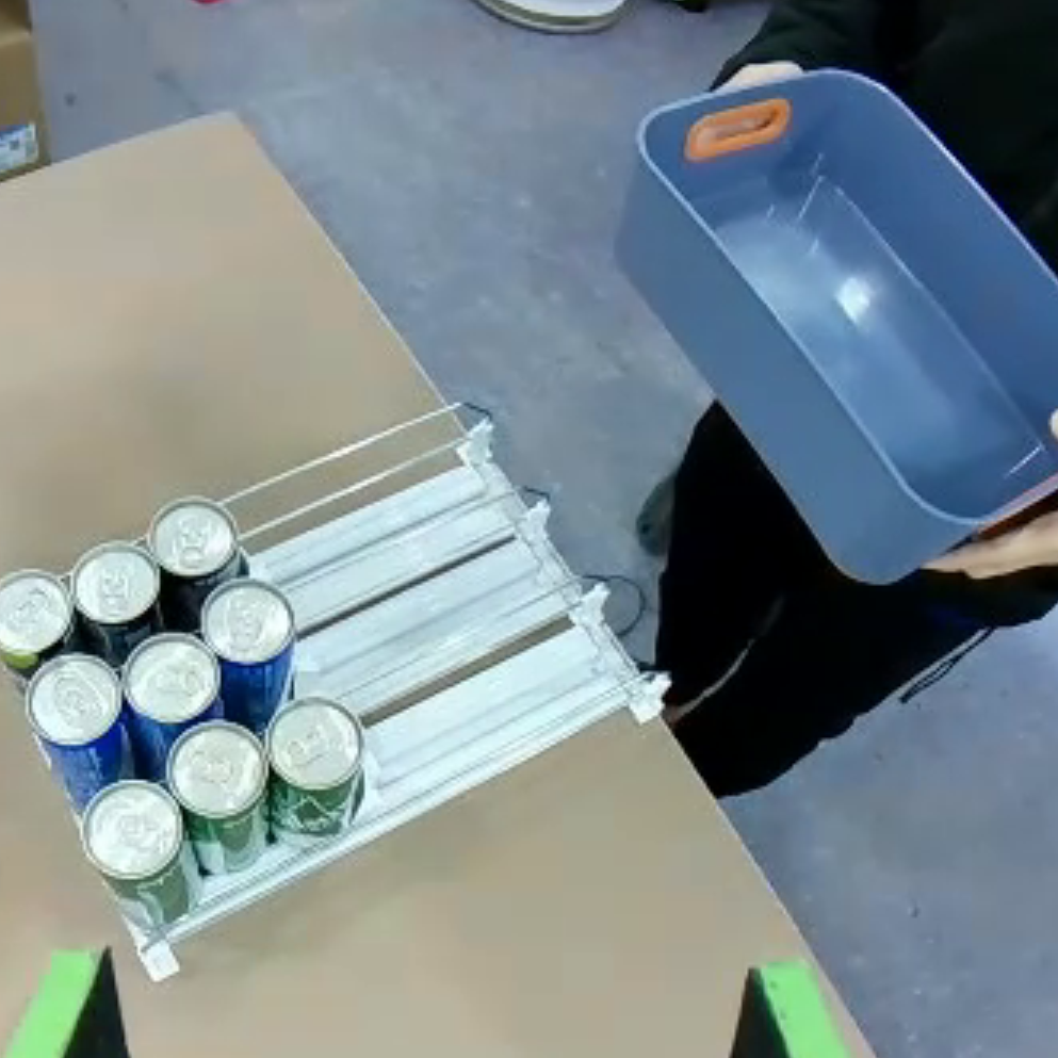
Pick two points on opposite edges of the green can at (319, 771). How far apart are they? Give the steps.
Physical size ≈ 4.8 cm
Opposite edges: (270, 771), (362, 771)
Size in pixels = 362 - 270 = 92 px
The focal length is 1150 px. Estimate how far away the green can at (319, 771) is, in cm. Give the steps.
Depth = focal length · physical size / size in pixels = 1150 · 4.8 / 92 = 60.0 cm
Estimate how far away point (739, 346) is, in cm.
56.6
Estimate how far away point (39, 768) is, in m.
0.716
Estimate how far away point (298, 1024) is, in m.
0.668
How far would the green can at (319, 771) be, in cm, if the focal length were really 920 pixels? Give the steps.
Depth = focal length · physical size / size in pixels = 920 · 4.8 / 92 = 48.0 cm
